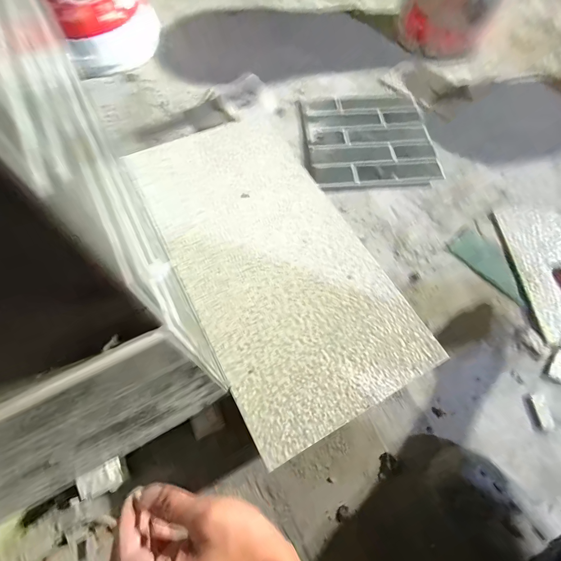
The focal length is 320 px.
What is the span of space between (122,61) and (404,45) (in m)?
0.831

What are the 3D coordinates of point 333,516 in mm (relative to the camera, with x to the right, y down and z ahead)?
(76, 338, 460)

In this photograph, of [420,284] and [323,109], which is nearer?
[420,284]

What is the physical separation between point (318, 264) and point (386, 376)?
198 millimetres

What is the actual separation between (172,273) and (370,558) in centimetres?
48.8

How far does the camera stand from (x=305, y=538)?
44.8 centimetres

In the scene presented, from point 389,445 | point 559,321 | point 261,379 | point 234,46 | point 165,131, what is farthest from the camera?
point 234,46

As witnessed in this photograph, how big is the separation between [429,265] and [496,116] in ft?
1.775

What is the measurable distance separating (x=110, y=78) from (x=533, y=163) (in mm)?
1111

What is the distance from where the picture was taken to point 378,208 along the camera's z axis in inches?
27.11

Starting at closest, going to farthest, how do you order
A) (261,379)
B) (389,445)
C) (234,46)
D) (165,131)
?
(261,379)
(389,445)
(165,131)
(234,46)

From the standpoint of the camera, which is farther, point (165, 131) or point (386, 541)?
point (165, 131)

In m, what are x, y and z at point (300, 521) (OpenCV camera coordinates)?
(0.028, 0.343, 0.456)

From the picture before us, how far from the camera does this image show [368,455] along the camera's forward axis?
1.625ft

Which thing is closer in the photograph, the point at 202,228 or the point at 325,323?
the point at 325,323

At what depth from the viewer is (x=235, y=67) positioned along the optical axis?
1.098m

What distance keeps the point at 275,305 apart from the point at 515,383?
0.431m

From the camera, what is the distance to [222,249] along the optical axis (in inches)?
20.96

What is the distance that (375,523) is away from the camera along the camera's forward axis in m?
0.455

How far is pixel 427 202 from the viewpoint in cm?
70.8

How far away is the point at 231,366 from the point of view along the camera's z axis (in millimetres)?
446

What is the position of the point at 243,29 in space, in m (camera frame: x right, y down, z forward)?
(-0.119, -0.812, 1.036)

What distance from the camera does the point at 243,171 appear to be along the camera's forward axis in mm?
615
